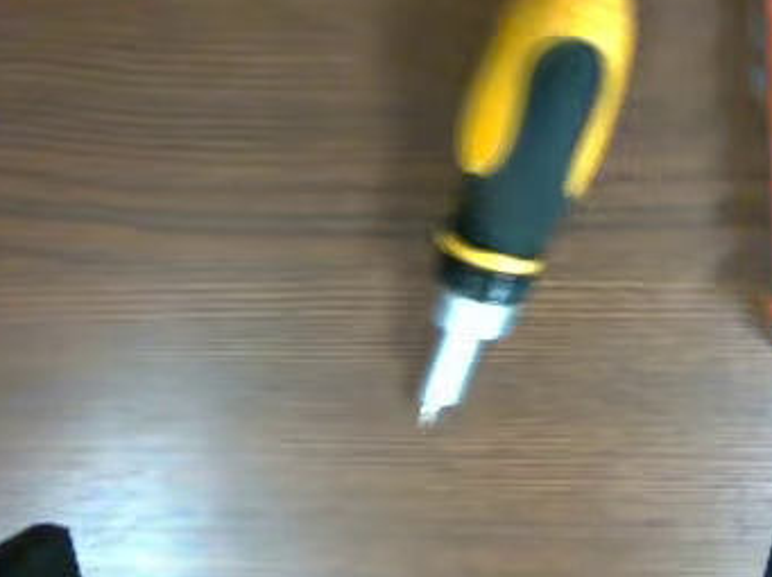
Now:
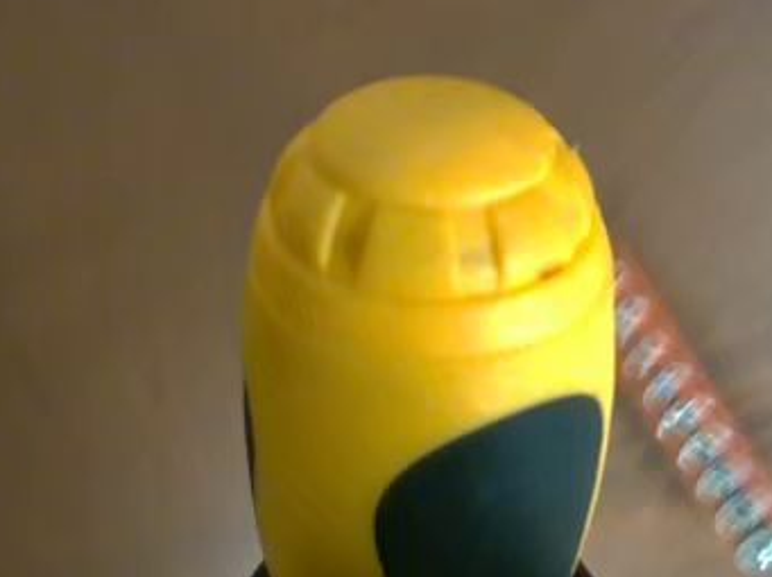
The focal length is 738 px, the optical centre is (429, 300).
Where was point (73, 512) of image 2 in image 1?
out of view
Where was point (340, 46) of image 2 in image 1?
out of view
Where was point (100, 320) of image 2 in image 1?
out of view
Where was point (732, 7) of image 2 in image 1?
out of view
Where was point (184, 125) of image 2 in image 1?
out of view
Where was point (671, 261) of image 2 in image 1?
out of view
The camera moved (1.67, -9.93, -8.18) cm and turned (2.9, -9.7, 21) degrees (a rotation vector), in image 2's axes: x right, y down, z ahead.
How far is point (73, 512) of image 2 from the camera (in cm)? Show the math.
In image 1: out of view, so can't triangulate
Depth ≈ 28.4 cm
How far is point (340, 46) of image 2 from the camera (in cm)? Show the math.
In image 1: out of view, so can't triangulate
Depth ≈ 22.1 cm
